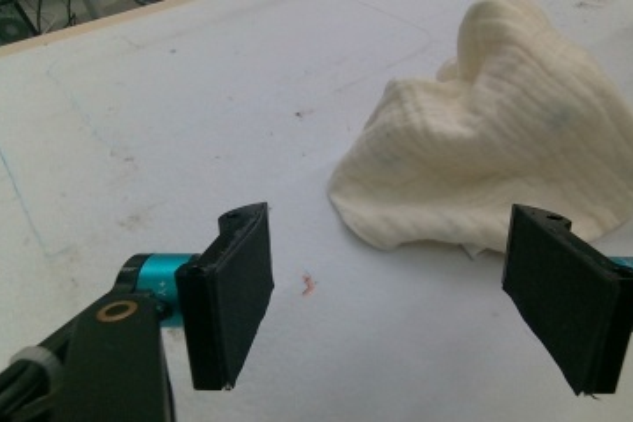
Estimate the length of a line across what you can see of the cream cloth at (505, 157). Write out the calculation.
Actual size ~ 11.6 cm
Opposite edges: (416, 240), (600, 71)
Apparent size = sqrt((600 - 416)**2 + (240 - 71)**2) = 250 px
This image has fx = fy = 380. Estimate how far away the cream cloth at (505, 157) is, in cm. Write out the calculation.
Distance = focal length * actual size / apparent size = 380 * 11.6 / 250 = 17.6 cm
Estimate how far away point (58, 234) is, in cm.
20.4
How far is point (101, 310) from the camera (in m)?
0.066
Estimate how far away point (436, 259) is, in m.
0.193
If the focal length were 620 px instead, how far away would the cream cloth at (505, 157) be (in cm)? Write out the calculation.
Distance = focal length * actual size / apparent size = 620 * 11.6 / 250 = 28.8 cm
